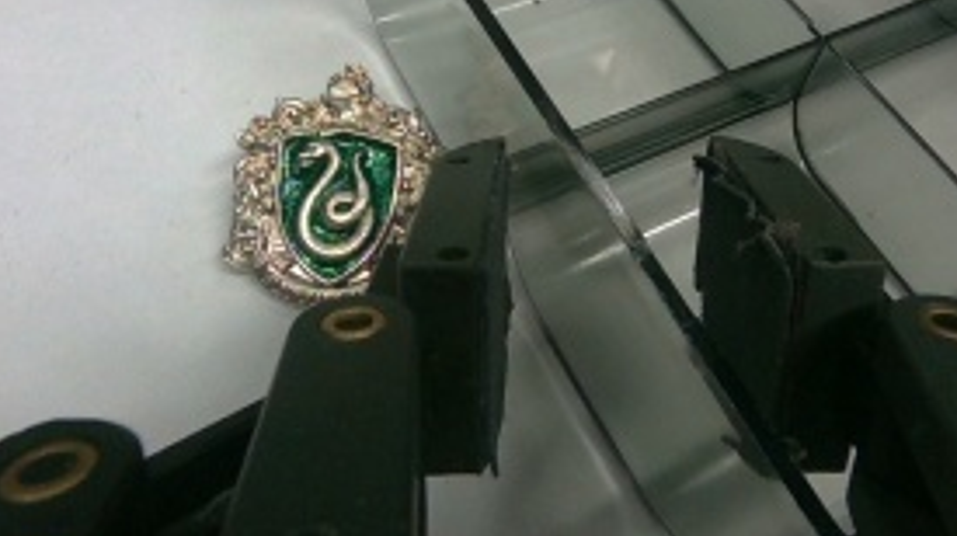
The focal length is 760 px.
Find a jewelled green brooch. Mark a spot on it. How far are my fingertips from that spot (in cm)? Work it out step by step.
Where the fingertips would meet: pixel (600, 229), depth ≈ 11.4 cm
Jewelled green brooch: pixel (339, 151), depth ≈ 12.0 cm
Forward = object depth − fingertip depth = 12.0 − 11.4 = 0.6 cm
Right of the fingertips ≈ -4.1 cm
Down from the fingertips ≈ -1.2 cm
Straight-line distance = √(forward² + right² + down²) = √(0.6² + (-4.1)² + (-1.2)²) = 4.3 cm
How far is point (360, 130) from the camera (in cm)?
12.1
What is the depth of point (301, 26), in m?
0.149
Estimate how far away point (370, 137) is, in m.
0.121
